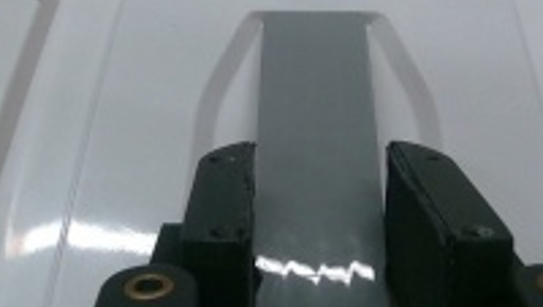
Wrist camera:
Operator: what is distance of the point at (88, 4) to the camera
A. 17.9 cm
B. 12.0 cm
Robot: A.
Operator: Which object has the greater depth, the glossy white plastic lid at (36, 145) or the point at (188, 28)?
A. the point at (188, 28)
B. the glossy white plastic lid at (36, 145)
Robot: A.
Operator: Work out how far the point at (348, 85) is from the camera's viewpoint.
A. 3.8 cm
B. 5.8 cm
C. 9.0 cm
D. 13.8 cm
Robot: D.
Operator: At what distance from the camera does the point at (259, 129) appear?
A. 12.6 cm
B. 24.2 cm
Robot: A.
